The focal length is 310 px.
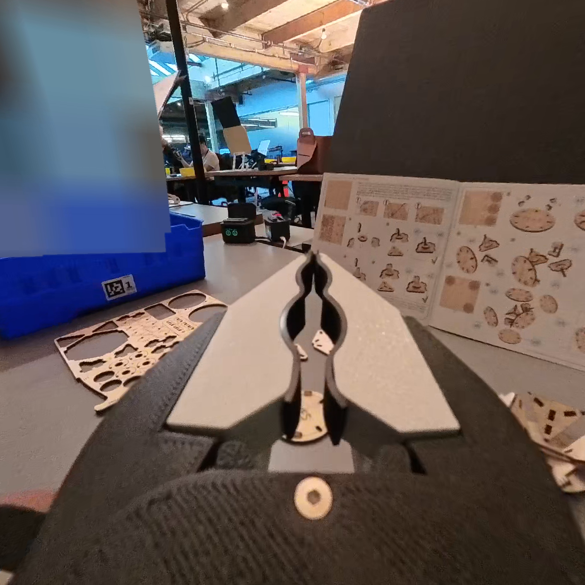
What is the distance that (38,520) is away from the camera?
112 mm

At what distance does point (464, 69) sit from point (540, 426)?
15.49 inches

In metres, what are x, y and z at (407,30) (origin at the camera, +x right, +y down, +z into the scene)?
(0.160, -0.360, 0.404)

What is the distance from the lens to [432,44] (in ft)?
1.246

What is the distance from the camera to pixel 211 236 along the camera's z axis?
880mm

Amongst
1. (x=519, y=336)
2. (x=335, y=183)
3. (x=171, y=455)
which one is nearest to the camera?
(x=171, y=455)

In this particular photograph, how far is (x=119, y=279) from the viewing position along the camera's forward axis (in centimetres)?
47.4

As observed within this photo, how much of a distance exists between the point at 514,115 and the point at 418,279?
8.10 inches

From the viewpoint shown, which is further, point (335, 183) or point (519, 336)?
point (335, 183)

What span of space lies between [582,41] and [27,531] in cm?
52.5

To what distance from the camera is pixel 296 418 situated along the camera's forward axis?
0.256ft

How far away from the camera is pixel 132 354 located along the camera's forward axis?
35.7cm

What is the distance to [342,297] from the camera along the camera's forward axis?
102 millimetres

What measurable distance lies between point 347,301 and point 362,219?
32.3 cm

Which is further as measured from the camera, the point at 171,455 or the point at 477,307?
the point at 477,307

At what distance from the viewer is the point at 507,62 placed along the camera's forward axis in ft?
1.059

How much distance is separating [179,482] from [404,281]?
0.359 meters

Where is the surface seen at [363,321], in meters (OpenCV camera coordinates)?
(0.021, 0.008, 0.091)

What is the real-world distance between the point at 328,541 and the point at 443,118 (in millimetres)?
450

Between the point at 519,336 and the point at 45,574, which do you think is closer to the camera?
the point at 45,574

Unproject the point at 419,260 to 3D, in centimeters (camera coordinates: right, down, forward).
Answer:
(15.5, -4.0, 36.2)

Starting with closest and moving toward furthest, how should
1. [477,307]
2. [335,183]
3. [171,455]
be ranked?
[171,455] → [477,307] → [335,183]

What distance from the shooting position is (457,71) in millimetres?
358
